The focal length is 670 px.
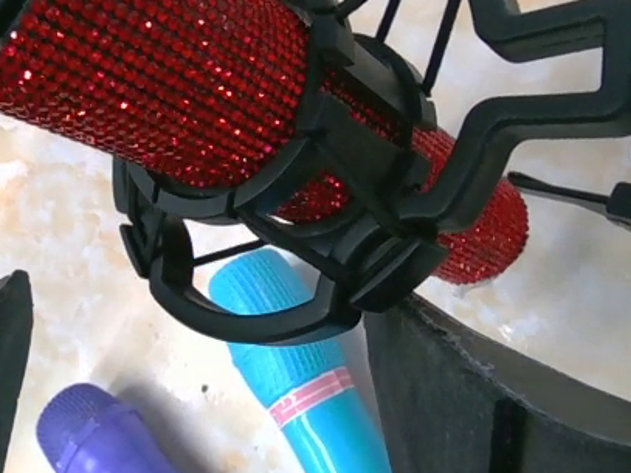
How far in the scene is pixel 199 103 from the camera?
106mm

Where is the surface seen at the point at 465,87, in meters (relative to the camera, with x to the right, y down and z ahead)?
(0.065, -0.066, 0.303)

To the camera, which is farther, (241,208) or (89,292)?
(89,292)

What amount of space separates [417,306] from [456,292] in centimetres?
16.9

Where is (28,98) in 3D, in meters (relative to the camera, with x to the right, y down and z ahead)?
(-0.041, -0.020, 0.092)

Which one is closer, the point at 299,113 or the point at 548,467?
the point at 548,467

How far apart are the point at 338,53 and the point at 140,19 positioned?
0.140 ft

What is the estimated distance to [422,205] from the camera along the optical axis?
0.413 ft

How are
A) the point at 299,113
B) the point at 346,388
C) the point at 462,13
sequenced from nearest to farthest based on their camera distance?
the point at 299,113 < the point at 346,388 < the point at 462,13

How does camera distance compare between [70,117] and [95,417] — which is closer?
[70,117]

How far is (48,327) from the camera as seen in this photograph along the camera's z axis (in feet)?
1.25

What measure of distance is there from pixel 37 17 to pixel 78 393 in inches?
10.71

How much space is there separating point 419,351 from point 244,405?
8.72 inches

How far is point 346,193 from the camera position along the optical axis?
0.13m

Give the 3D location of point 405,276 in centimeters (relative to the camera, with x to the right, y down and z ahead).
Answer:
(1.6, 0.7, 13.0)

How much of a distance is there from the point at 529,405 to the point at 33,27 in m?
0.08

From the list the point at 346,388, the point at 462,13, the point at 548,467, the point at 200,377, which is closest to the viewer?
the point at 548,467

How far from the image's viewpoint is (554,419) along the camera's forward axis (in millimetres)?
79

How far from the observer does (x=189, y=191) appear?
0.13 meters

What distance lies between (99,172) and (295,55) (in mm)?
293

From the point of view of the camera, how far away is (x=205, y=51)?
0.336 feet

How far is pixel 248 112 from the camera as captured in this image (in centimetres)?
11.3

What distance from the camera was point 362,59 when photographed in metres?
0.13
